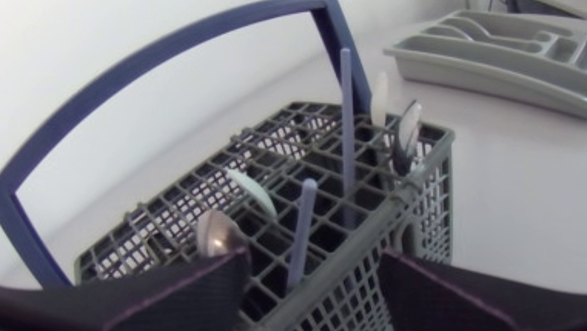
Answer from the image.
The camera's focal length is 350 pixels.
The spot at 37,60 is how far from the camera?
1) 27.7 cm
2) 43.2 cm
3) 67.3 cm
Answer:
2
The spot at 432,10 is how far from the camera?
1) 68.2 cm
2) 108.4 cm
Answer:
2
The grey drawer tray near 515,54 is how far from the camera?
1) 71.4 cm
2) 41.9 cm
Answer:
2
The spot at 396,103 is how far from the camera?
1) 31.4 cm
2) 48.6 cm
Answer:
2
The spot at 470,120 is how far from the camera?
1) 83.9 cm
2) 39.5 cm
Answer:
2
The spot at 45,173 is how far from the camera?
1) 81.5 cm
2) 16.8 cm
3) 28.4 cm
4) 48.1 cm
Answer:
4
